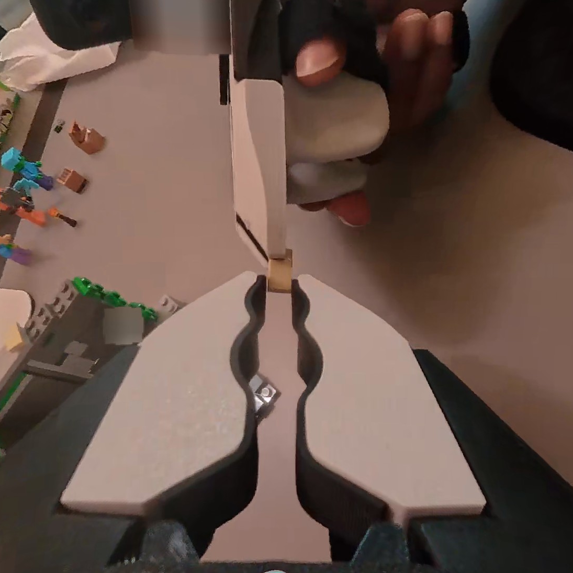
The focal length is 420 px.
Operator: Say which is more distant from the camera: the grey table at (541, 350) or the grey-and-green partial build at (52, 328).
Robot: the grey-and-green partial build
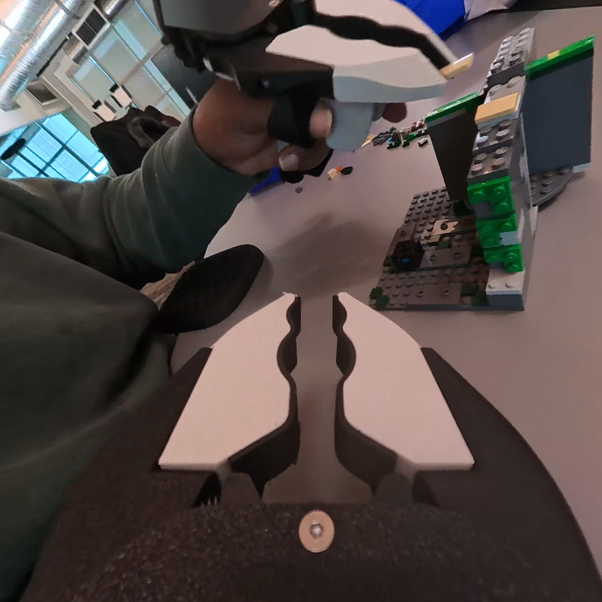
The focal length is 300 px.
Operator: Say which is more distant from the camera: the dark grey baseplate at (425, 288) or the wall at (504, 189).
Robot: the dark grey baseplate
